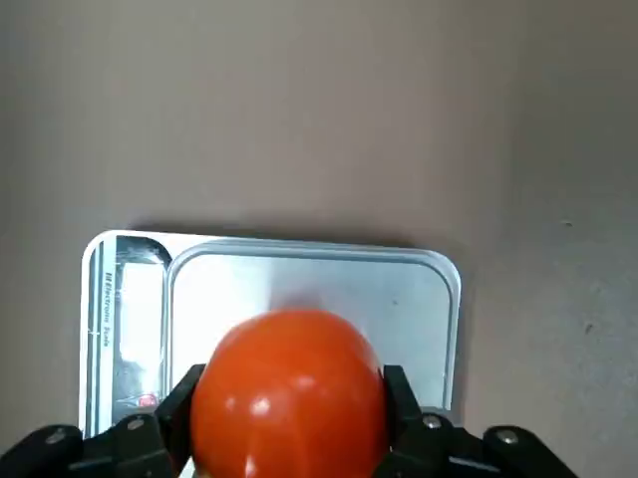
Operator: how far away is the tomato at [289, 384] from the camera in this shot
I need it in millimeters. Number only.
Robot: 116
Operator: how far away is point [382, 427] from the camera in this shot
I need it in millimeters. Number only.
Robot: 125
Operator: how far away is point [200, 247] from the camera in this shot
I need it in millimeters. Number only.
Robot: 195
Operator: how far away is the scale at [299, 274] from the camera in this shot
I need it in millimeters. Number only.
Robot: 193
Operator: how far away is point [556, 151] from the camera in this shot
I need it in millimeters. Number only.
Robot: 219
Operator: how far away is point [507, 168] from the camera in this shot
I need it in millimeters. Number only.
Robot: 220
